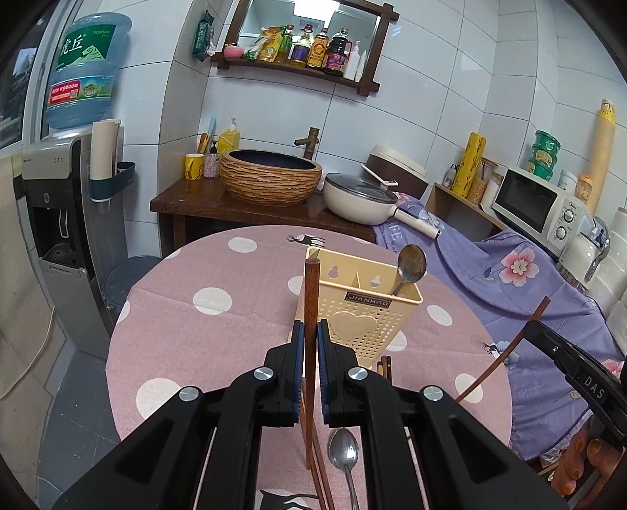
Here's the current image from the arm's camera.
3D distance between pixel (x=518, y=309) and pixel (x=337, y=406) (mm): 834
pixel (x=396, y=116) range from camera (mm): 1042
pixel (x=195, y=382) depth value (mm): 257
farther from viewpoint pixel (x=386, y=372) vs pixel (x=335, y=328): pixel (x=386, y=372)
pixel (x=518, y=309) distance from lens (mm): 565
